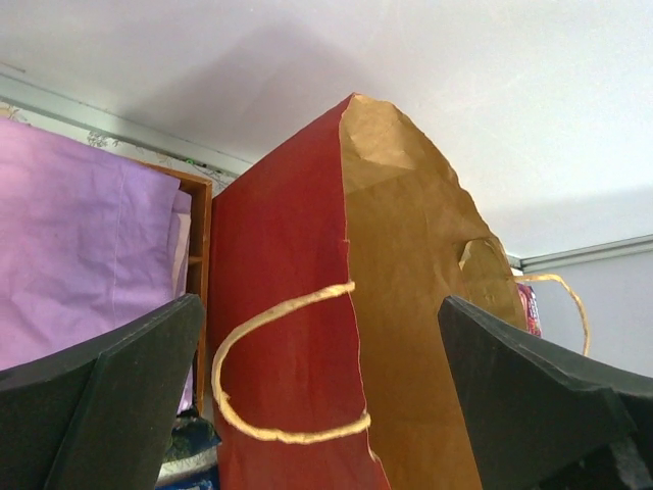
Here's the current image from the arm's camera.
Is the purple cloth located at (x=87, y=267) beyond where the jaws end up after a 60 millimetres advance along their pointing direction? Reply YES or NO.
YES

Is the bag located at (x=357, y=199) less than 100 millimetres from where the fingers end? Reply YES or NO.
NO

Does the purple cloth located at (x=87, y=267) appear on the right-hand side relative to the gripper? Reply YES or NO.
NO

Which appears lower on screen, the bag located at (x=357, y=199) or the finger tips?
the finger tips

